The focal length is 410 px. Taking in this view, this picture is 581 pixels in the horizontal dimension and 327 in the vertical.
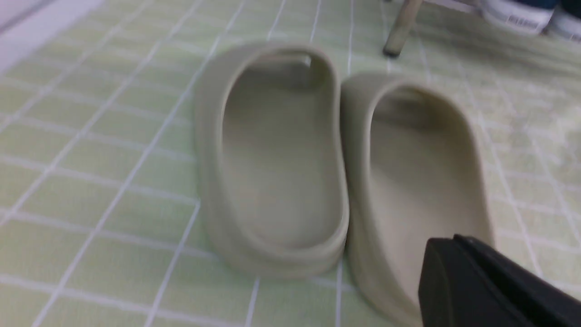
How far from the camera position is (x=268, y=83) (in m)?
0.357

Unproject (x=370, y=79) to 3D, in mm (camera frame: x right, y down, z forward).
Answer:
(58, -66, 305)

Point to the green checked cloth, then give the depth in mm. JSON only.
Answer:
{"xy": [90, 181], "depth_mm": 257}

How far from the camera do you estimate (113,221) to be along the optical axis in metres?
0.239

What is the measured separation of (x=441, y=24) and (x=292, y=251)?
535 mm

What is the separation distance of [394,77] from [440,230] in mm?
108

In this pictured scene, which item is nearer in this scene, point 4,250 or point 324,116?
point 4,250

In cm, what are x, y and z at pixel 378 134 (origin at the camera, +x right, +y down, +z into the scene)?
(7.1, -2.8, 34.2)

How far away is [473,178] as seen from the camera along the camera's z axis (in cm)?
28.3

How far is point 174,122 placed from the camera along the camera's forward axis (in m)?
0.317

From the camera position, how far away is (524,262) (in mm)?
288

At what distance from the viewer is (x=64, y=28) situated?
384 mm

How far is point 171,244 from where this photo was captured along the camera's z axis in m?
0.236

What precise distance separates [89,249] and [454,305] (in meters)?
0.199

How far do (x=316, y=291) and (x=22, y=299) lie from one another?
148 millimetres

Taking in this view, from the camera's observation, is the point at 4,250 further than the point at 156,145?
No

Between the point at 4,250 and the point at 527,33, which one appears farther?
the point at 527,33

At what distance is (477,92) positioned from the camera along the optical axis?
0.476 meters
